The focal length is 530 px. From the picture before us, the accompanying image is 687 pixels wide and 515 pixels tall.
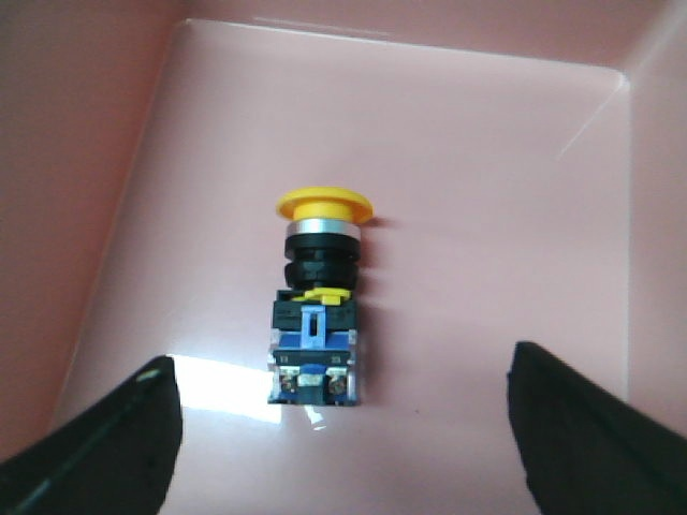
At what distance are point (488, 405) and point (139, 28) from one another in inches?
8.38

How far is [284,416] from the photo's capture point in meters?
0.209

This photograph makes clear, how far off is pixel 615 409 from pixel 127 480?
80mm

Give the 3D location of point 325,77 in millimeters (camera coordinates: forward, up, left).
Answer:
(253, 80, 7)

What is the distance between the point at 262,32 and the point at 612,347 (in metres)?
0.212

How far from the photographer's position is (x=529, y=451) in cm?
10.5

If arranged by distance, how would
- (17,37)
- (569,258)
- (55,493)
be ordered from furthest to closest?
(569,258), (17,37), (55,493)

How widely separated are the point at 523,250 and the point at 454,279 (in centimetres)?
3.3

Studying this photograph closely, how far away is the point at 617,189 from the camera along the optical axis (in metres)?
0.235

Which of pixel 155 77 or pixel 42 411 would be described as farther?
pixel 155 77

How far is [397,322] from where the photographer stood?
21.9 centimetres

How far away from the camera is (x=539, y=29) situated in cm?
23.4

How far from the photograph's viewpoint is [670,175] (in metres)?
0.204

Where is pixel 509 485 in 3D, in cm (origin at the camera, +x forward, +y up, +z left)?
(20.0, -9.0, -6.4)

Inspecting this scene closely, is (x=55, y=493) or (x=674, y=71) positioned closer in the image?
(x=55, y=493)

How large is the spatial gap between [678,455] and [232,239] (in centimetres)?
18.6

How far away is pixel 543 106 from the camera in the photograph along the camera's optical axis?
24.7cm

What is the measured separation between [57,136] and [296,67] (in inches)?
4.47

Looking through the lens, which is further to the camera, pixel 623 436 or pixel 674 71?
pixel 674 71

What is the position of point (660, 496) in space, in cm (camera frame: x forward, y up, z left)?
(6.4, -3.0, -3.9)

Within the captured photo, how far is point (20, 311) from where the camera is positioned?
0.602 ft

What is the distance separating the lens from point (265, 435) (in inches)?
8.15

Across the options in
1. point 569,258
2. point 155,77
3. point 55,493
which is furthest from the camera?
point 155,77
